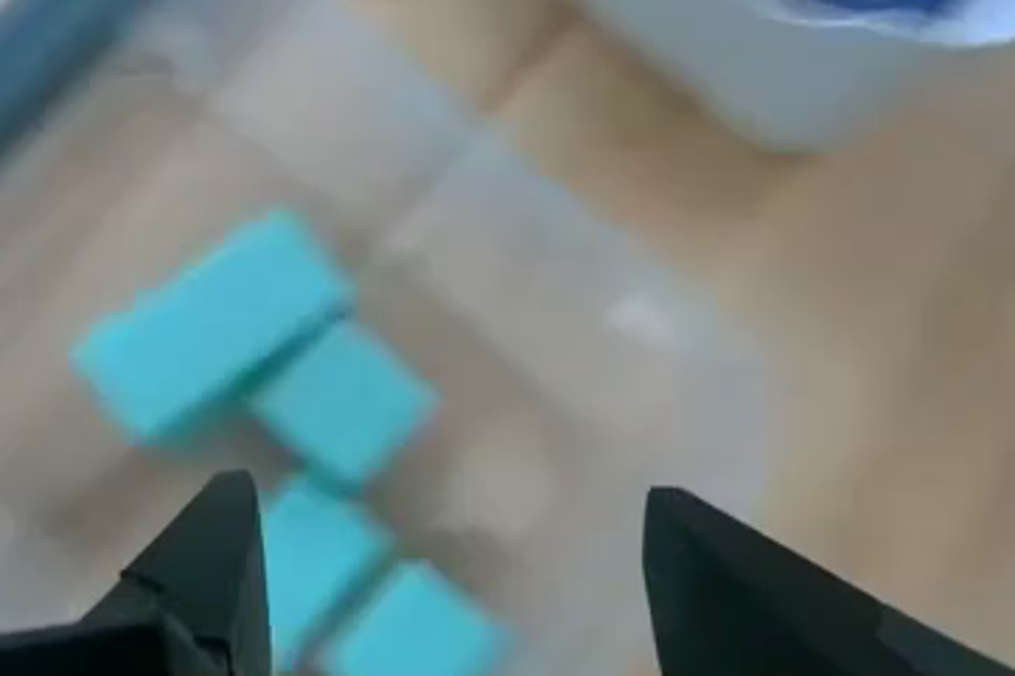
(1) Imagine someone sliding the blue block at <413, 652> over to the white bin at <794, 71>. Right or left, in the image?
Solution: right
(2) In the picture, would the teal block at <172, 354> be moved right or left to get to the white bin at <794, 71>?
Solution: right
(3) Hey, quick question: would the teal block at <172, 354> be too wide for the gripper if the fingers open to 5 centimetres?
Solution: no
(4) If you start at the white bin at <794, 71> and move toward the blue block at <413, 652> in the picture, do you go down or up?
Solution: down
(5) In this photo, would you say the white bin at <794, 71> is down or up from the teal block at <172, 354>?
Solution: up
